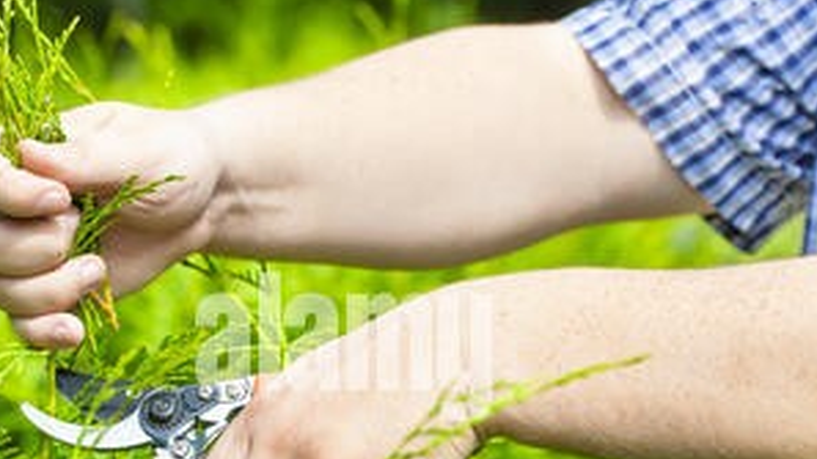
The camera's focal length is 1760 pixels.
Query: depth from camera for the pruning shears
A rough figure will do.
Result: 75 centimeters, roughly.
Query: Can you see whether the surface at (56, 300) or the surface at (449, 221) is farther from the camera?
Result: The surface at (449, 221).
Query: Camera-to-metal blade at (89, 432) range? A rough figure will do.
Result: About 73 centimeters.
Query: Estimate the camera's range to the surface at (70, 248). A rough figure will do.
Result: 78 centimeters.
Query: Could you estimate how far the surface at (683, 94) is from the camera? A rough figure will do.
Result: It's roughly 100 centimeters from the lens.
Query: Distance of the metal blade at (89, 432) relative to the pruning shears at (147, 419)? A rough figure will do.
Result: Just about 3 centimeters.
